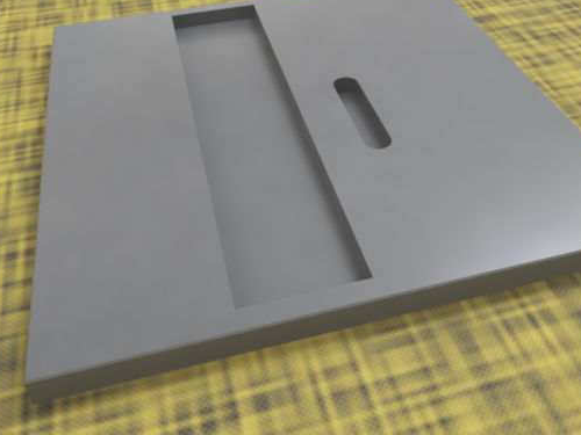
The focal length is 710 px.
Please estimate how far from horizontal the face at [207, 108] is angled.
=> About 0°
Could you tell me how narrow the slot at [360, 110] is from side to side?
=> About 0.009 m
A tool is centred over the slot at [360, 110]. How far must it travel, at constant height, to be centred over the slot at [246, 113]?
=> About 0.039 m
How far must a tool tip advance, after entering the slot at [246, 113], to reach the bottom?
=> About 0.006 m
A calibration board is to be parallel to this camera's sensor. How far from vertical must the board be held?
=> About 42°
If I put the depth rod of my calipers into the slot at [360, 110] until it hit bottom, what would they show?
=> About 0.006 m
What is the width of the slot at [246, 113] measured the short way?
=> About 0.036 m
